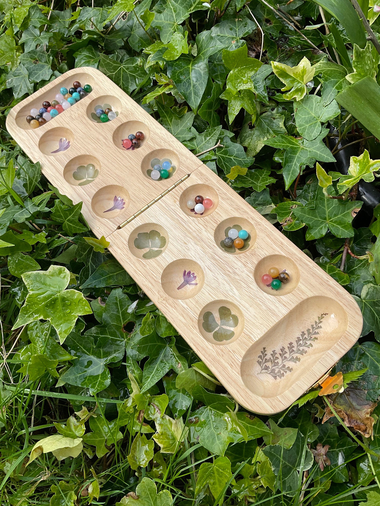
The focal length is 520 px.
Does the pile of gemstone marble at pixel (58,104) or the ivy leaf at pixel (51,300) sit farther from the camera?

The pile of gemstone marble.

Find the distance between the spot at (60,359) and the camera. Round it.

0.55 m.

What's the length of the vector from the brass hinge at pixel (152,202) to the wooden mancala board at pixel (191,242)? Round it.

0.07 m.

How far away does the wooden mancala board at pixel (191,242) sit from the point where this was shot? Round it.

0.57 m.

Straight-line distance, the yellow wilted leaf at pixel (56,447) to the spot at (362,141)? Round it.

0.47 m.

What's the depth of the brass hinge in this frame? Round it.

0.59 m.

Please tell me whether the yellow wilted leaf at pixel (56,447) or the spot at (362,141) is farther from the camera.

The spot at (362,141).

